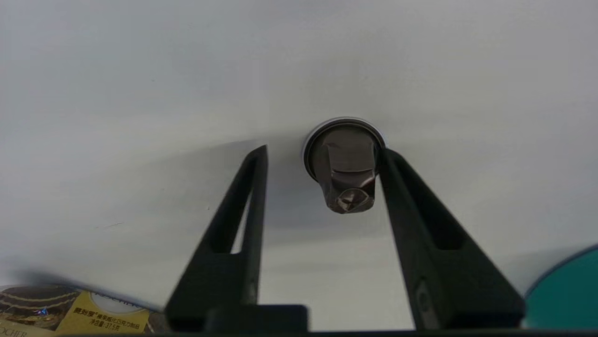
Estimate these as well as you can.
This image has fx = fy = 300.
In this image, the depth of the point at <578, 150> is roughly 131 mm.
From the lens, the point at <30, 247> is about 166 mm away.
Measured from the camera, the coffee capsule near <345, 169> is 110 mm away.
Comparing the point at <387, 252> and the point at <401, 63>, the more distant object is the point at <387, 252>.
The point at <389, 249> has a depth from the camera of 165 mm.
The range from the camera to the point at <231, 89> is 117 mm.
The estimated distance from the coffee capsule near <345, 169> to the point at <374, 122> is 28 mm.
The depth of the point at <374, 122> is 125 mm.
